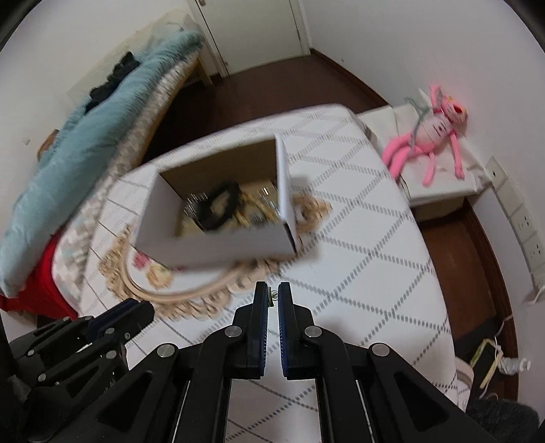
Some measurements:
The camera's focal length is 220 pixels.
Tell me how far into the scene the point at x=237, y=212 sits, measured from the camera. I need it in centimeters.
~27.2 cm.
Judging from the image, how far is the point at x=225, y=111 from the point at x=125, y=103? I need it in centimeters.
~89.6 cm.
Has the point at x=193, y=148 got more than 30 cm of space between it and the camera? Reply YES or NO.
YES.
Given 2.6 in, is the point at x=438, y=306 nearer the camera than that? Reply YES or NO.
NO.
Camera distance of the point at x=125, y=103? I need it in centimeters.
~54.7 cm.
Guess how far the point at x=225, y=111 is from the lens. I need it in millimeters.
~1353 mm.
